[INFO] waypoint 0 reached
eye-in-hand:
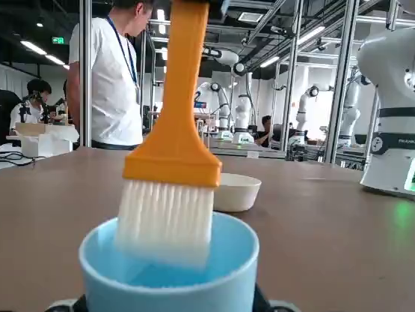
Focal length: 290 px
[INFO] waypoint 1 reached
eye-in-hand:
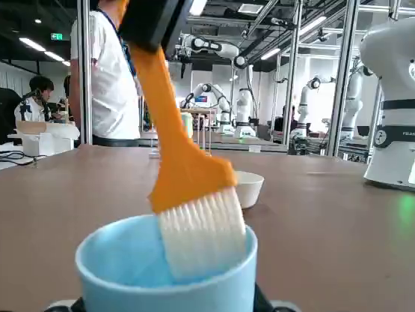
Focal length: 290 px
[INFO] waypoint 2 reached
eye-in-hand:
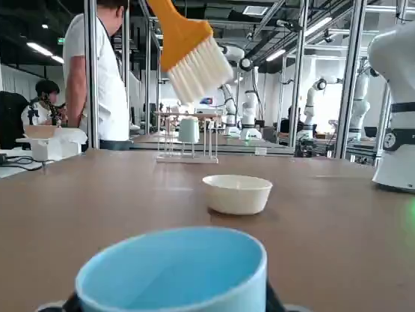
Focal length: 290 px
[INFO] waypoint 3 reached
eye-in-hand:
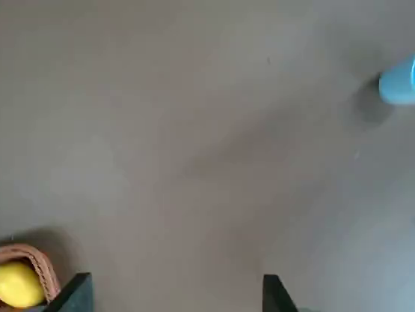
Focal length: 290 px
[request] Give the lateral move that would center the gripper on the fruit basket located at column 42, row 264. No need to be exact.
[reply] It comes to 9 inches left.
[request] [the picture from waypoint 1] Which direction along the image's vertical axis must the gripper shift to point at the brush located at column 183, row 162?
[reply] Up in the wrist-cam view.
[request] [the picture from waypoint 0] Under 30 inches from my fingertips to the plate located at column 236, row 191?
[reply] yes
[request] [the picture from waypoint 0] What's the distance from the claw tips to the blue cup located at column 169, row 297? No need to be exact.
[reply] About 3 inches from the blue cup located at column 169, row 297.
